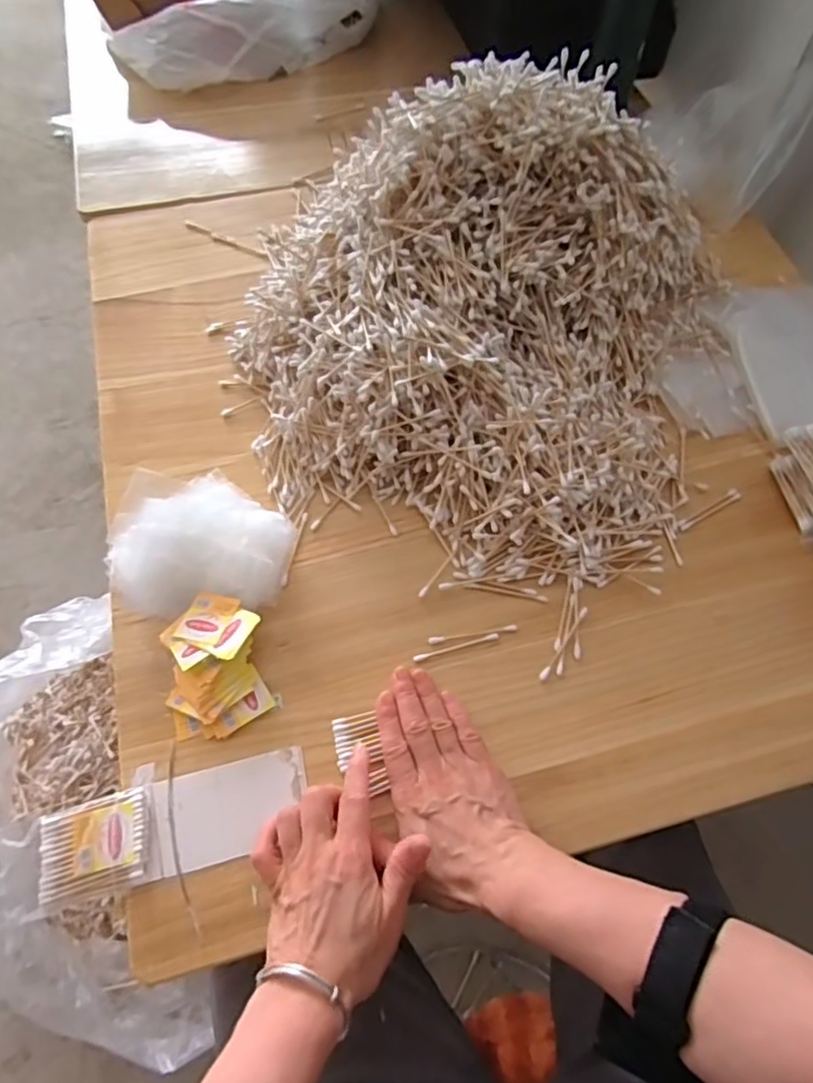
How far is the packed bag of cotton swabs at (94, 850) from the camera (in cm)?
42.0
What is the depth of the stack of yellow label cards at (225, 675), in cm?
46.5
